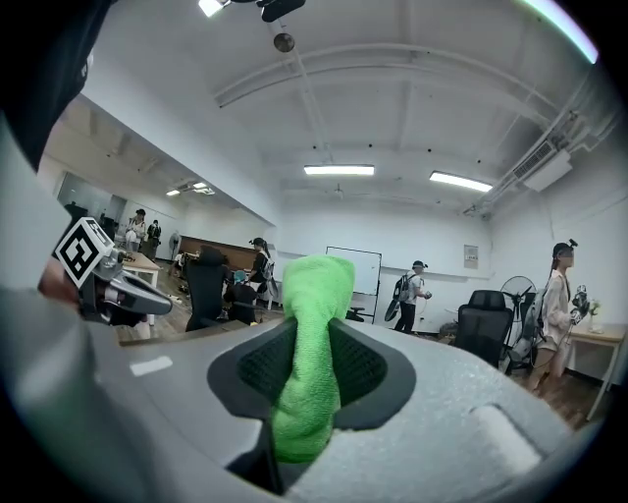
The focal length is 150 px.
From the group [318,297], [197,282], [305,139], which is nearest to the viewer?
[318,297]

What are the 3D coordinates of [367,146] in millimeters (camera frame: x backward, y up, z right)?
(-2228, 1717, 934)

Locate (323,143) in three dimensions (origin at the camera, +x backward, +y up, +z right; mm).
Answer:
(-2317, 1788, 164)

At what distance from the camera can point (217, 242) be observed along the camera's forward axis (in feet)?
14.282

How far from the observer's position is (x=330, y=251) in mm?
3205

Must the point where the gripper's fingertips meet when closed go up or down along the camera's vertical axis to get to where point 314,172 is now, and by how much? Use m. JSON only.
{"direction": "up", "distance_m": 1.302}

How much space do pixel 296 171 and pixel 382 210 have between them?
221.1 cm

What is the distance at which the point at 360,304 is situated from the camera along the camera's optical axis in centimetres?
293.9

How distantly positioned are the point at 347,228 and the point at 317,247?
2.803 ft

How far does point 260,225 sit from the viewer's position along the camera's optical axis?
407.1cm

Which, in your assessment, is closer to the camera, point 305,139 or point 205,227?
point 305,139

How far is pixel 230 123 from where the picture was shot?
1.887 meters

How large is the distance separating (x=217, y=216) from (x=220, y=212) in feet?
0.574

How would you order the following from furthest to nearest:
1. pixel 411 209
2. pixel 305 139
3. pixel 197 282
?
pixel 411 209 → pixel 305 139 → pixel 197 282

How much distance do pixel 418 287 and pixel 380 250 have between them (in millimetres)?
1215

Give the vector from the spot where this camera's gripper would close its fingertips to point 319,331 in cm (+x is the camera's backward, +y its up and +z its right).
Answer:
(1.6, -0.5, 1.1)

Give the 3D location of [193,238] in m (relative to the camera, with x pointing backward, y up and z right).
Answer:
(-4.537, 0.251, -4.392)

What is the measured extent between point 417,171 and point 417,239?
145.7 centimetres

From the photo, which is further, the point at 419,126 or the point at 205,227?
the point at 205,227

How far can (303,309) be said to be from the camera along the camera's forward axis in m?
0.098

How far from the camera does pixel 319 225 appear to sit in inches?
143.68

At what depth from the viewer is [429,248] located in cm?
281.7

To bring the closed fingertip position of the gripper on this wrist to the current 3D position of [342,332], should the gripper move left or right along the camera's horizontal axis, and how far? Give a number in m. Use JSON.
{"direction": "right", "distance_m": 0.024}

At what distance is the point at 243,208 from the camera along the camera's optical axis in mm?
2837

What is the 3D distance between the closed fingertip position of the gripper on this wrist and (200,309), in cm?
134.4

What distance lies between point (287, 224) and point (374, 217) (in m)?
2.193

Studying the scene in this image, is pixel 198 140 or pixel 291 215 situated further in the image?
pixel 291 215
